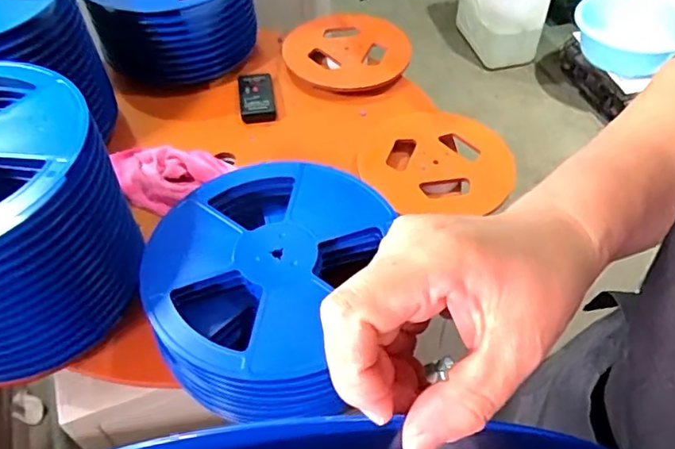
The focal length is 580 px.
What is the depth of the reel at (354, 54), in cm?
123.0
